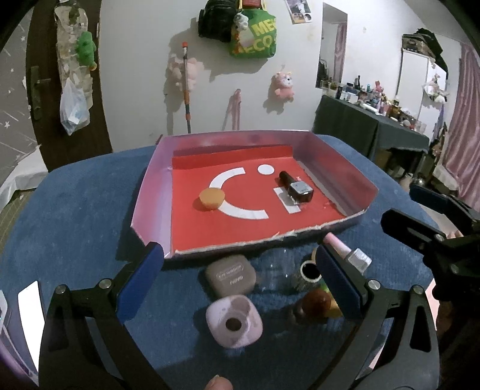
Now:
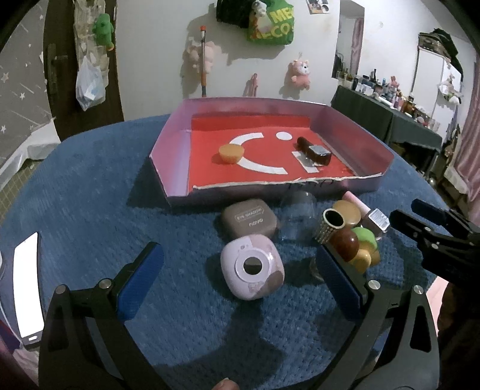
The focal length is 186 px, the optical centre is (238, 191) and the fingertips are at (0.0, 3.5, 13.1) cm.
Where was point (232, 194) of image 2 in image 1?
[213, 253]
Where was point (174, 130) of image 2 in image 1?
[155, 171]
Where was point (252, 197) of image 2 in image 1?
[233, 253]
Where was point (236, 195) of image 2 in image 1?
[217, 253]
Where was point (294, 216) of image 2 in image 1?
[274, 265]
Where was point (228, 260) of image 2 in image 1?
[212, 320]
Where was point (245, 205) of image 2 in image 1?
[226, 262]
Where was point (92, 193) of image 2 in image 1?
[82, 241]
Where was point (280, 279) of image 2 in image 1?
[258, 332]
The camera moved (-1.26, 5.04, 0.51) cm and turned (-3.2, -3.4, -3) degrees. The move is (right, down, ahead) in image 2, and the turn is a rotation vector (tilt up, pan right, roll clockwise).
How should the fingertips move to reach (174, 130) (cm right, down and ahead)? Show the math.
In image 1: (155, 171)
Lens distortion: too large to triangulate
Estimated depth: about 24.9 cm
Right of the camera: about -9.2 cm
Down from the camera: about -8.9 cm
From the fingertips = (right, down, depth) - fingertips = (-9.2, -8.9, 24.9) - (0.0, 3.5, 13.1) = (-9.2, -12.4, 11.8) cm
Between the fingers? no
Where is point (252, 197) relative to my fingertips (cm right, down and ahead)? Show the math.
In image 1: (233, 253)
Lens distortion: small
With the camera's turn undone = (233, 253) rotated by (3.2, 3.4, 3) degrees = (241, 242)
Shift in y = 242 - 197 = 45 px
Pixels from centre = 242 - 191 = 51 px
Depth = (focal length * move down - pixels from centre * move ahead) / shift = (186 * 5.04 - 51 * 0.51) / 45 = (937.44 - 26.01) / 45 = 911.43 / 45 = 20.3 cm
Right of the camera = (x - centre x) * depth / focal length = (252 - 238) * 20.3 / 186 = 1.5 cm
Down from the camera = (y - centre y) * depth / focal length = (197 - 191) * 20.3 / 186 = 0.7 cm
From the fingertips = (right, down, depth) - fingertips = (1.5, 0.7, 20.3) - (0.0, 3.5, 13.1) = (1.5, -2.8, 7.2) cm
Between the fingers? no
